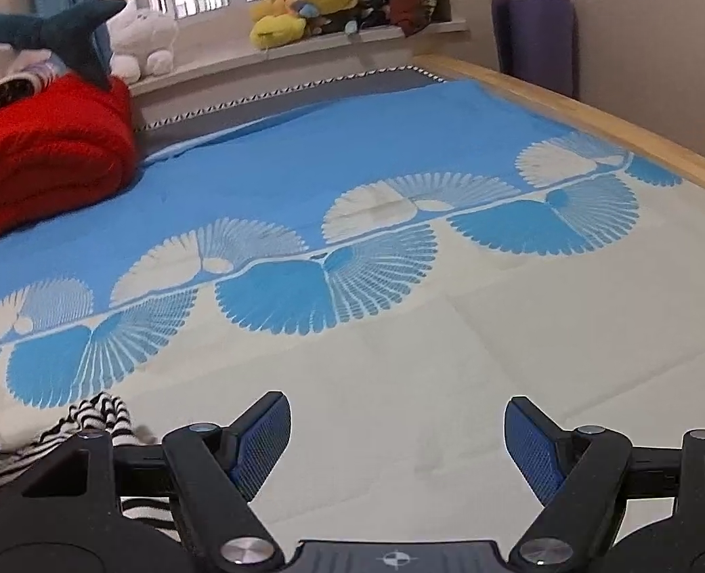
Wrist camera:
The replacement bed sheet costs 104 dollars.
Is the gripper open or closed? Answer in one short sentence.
The gripper is open.
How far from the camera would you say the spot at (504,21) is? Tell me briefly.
It's roughly 1168 mm from the lens.
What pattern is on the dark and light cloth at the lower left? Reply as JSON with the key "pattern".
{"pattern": "stripes"}
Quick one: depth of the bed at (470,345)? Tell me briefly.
Roughly 425 mm from the viewpoint.
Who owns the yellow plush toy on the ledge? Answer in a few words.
Can't tell from the photo.
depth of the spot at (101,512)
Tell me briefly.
Roughly 62 mm.
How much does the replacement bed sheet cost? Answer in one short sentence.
The replacement bed sheet costs 104 dollars.
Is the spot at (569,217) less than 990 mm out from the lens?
yes
